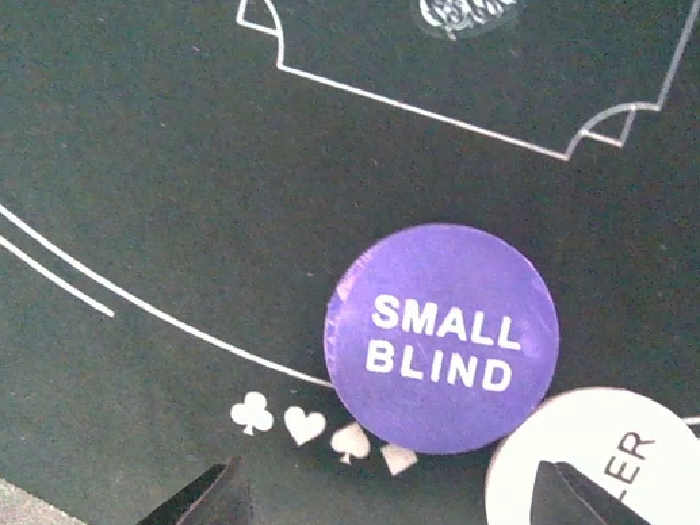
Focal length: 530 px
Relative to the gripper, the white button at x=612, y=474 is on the right.
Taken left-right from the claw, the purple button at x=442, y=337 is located 0.4 inches to the right.
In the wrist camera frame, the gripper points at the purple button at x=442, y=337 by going up.
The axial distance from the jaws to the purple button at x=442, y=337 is 0.8 inches.
